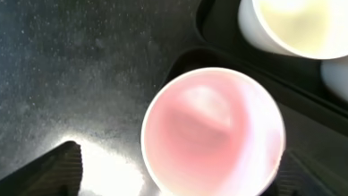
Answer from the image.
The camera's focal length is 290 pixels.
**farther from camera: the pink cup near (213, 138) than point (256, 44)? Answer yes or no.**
No

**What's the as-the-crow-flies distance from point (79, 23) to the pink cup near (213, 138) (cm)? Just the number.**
14.7

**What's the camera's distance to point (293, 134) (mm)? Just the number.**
246

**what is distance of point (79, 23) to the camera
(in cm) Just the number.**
24.0

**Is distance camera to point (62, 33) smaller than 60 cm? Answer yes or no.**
Yes

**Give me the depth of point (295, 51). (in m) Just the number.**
0.152

